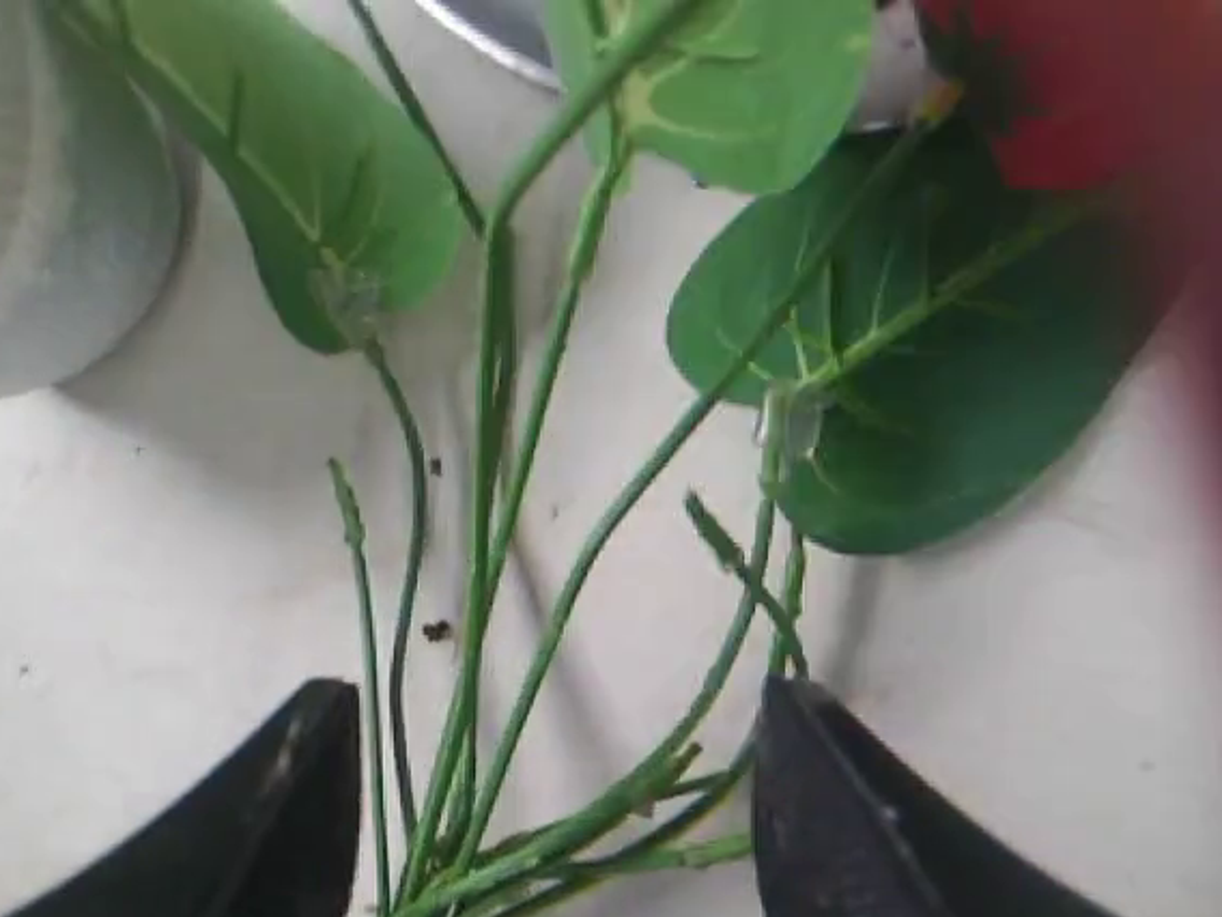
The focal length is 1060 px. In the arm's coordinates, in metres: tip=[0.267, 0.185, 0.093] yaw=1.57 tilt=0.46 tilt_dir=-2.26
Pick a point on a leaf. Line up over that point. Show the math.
Leaf: at (936, 367)
Where the gripper would land: (733, 598)
Offset right in the picture ≈ 0.037 m
Offset up in the picture ≈ 0.047 m
Picture right, in the arm's axes = (cos(yaw), sin(yaw)) = (cos(1.57), sin(1.57)) = (0.001, 1.000)
Picture up, in the arm's axes = (-sin(yaw), cos(yaw)) = (-1.000, 0.001)
Move = offset right × picture right + offset up × picture up = 0.037 × (0.001, 1.000) + 0.047 × (-1.000, 0.001) = (-0.047, 0.037) m
Target = tip + move = (0.267, 0.185) + (-0.047, 0.037) = (0.220, 0.222) m
Length of the move = √((-0.047)² + 0.037²) = 0.060 m
Lined up already (within 0.02 m)? 0.060 ≥ 0.02, so no
